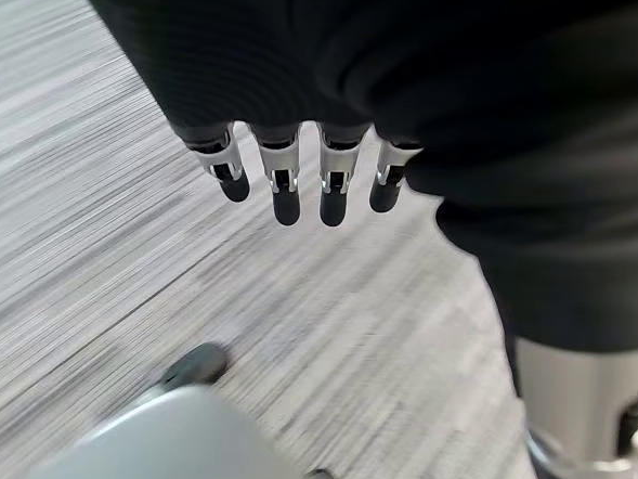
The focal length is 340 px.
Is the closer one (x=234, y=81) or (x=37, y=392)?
(x=234, y=81)

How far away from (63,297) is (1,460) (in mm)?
229

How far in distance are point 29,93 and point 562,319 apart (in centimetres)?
81.1

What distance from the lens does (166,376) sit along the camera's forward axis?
50.6 cm

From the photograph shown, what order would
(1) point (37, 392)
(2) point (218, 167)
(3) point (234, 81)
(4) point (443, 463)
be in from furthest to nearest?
(4) point (443, 463)
(1) point (37, 392)
(2) point (218, 167)
(3) point (234, 81)

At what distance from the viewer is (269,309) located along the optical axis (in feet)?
1.940

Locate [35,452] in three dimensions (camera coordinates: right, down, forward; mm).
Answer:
(-394, 295, 446)

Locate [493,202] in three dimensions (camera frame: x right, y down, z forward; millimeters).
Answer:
(32, -7, 63)

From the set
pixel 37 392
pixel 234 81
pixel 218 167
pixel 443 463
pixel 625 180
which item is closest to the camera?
pixel 625 180

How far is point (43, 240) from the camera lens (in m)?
0.533

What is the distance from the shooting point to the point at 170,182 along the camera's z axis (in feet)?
2.004

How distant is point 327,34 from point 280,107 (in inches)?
1.17

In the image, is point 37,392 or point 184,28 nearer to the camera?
point 184,28

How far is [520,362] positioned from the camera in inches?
3.59

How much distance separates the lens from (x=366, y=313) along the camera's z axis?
64.7cm

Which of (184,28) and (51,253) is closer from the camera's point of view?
(184,28)

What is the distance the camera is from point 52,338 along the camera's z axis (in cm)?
49.3

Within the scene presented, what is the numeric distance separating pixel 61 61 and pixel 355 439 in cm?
86.1

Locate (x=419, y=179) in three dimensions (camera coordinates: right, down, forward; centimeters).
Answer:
(2.2, -1.3, 7.6)

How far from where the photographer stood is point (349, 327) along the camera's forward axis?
628 millimetres

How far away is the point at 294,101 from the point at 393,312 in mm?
630

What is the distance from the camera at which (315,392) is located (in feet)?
1.888

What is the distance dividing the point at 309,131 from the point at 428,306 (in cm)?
44.4
